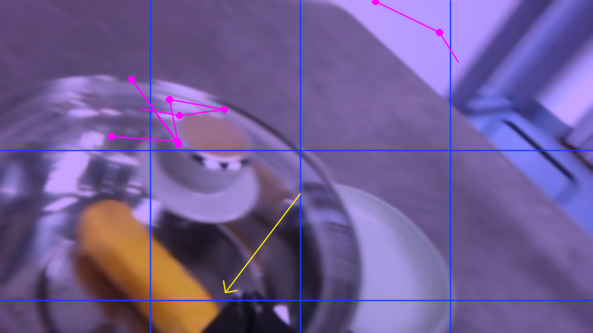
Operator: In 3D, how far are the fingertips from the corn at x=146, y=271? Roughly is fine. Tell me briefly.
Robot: About 17 cm straight-line.
